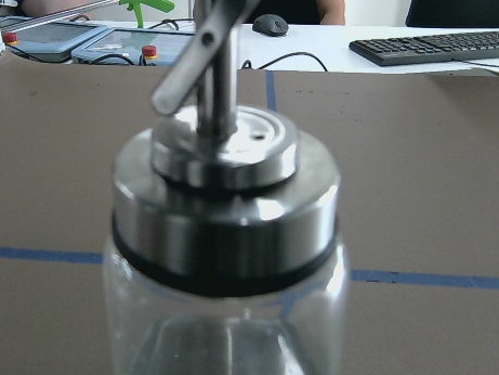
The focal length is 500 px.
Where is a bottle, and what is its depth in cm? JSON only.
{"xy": [226, 267], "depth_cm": 9.5}
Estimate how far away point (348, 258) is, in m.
0.34
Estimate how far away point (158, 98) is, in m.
0.11
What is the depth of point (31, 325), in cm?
28.1
